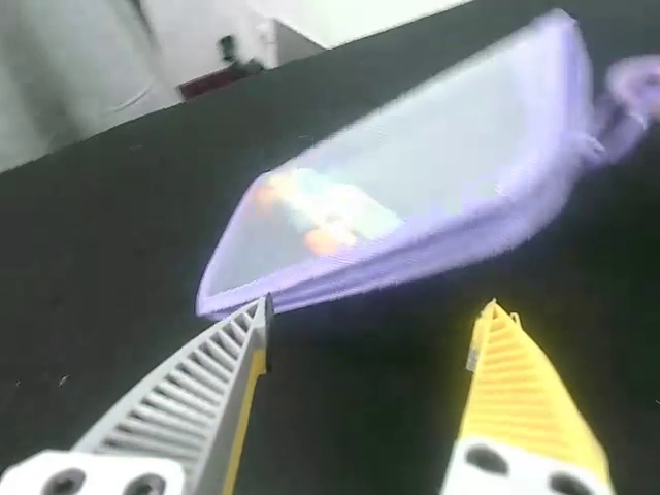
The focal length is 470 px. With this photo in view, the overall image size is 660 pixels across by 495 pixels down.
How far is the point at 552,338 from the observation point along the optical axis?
0.271m

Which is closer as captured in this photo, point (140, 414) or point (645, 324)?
point (140, 414)

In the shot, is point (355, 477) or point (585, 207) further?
point (585, 207)

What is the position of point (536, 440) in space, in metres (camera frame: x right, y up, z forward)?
(0.038, -0.035, 0.082)

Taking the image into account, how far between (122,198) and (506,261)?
12.16 inches

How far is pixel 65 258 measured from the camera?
1.165 ft

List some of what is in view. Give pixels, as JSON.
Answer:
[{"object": "pouch", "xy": [443, 197]}]

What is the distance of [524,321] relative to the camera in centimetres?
28.0

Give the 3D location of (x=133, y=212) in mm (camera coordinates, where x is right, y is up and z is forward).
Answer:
(-152, 23, 385)

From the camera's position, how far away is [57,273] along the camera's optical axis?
34.4 centimetres

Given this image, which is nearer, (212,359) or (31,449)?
(212,359)

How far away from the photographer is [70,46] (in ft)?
1.806

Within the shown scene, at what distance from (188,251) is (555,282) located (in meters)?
0.253

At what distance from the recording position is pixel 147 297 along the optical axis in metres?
0.320

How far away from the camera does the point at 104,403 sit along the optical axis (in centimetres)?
26.8

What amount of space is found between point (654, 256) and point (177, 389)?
0.328 m

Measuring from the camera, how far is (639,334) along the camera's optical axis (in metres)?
0.268

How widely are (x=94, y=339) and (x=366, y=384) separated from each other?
17.5 cm
